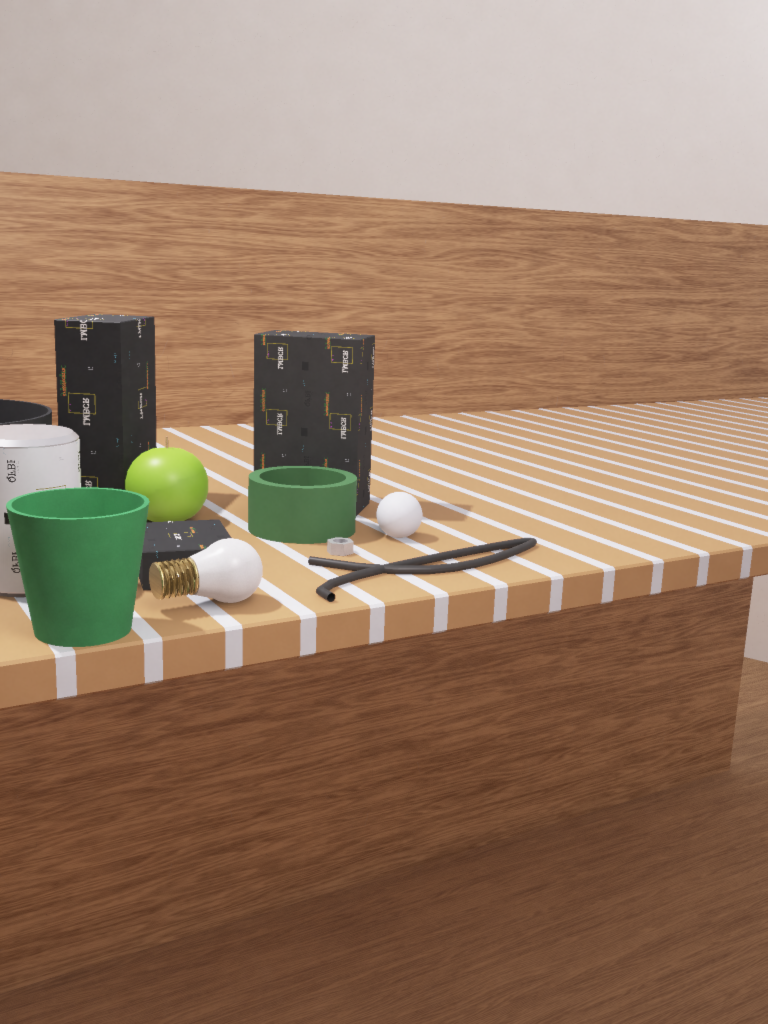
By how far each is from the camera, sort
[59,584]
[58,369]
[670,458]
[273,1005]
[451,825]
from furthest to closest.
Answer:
[451,825]
[273,1005]
[670,458]
[58,369]
[59,584]

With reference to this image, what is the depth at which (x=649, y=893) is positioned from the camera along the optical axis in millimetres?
1778

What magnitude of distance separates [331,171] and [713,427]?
2134 millimetres

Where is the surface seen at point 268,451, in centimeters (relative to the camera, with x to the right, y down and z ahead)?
(-10.8, -5.7, 97.1)

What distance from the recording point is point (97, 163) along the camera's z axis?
13.065 feet

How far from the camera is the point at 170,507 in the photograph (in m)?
0.896

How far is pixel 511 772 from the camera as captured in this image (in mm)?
1900

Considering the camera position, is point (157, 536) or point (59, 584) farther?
point (157, 536)

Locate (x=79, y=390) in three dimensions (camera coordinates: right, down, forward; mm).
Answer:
(-269, -108, 920)

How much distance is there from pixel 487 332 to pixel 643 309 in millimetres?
334

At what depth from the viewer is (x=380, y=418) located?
5.166 feet

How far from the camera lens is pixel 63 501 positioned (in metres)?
0.674

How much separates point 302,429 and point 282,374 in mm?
53

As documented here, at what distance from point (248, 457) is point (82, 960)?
83.9cm

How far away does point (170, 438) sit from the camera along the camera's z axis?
52.87 inches

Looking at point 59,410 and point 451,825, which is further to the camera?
point 451,825

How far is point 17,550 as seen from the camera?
2.051 feet
